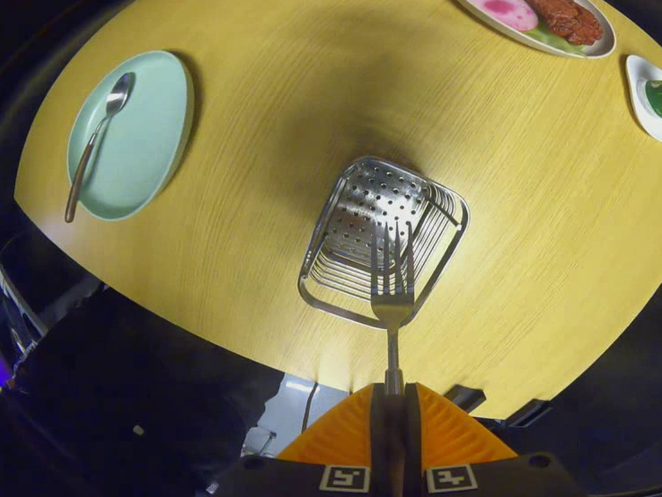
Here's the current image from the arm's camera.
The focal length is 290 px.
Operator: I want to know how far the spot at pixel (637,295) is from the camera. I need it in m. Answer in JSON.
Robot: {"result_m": 0.219}
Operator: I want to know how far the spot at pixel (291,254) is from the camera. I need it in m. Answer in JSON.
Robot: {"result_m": 0.270}
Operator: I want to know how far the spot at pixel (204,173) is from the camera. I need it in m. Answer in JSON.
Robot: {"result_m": 0.256}
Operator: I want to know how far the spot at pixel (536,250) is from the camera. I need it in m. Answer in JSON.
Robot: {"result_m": 0.230}
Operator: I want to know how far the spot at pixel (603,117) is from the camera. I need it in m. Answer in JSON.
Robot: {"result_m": 0.166}
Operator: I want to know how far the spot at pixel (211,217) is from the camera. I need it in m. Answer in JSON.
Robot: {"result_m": 0.269}
